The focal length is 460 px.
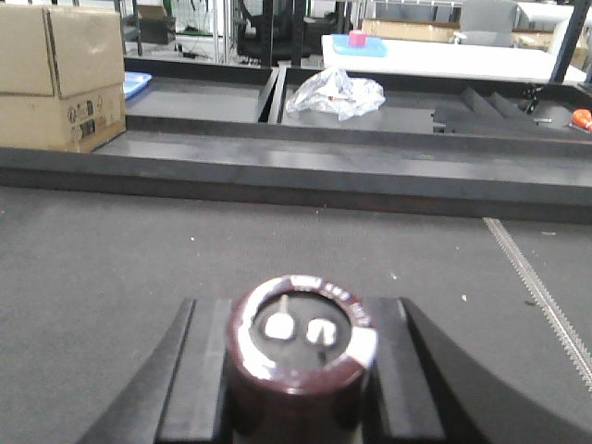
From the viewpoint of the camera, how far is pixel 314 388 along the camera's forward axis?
0.265 feet

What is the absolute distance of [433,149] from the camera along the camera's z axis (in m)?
1.04

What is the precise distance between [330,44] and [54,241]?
182.1cm

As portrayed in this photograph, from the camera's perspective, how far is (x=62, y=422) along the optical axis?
43.9 centimetres

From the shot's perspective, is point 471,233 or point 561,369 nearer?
point 561,369

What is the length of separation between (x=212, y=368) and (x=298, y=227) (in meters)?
0.68

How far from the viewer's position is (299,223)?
0.78 meters

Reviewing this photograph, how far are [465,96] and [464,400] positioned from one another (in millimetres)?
1681

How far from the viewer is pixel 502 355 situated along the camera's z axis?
0.55 meters

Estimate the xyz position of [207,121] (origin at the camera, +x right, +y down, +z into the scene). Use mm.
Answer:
(-205, -199, 1072)

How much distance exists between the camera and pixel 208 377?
0.275ft

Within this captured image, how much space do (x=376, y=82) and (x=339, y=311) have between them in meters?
1.65

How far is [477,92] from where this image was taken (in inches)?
64.44

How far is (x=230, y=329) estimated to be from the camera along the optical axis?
89 mm

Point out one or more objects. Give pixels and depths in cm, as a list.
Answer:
- cylindrical capacitor (302, 355): 8.5 cm

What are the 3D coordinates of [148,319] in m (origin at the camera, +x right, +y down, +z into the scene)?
(-0.178, 0.138, 0.557)

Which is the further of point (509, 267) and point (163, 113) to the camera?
point (163, 113)

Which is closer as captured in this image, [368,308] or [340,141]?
[368,308]
